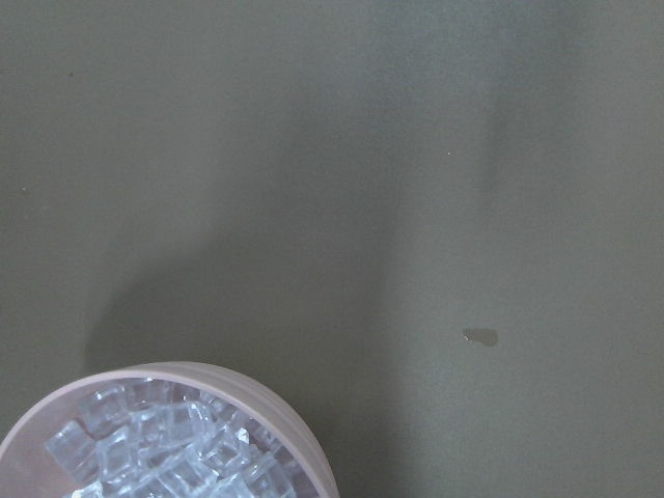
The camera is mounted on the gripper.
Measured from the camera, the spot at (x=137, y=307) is 34 centimeters away.
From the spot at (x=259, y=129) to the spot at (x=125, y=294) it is 15 centimeters.
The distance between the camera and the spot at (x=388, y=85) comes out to 30 centimeters.
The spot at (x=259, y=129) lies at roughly 32 centimeters from the camera.
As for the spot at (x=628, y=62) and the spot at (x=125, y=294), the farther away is the spot at (x=125, y=294).
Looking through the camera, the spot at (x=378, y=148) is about 31 centimeters away.
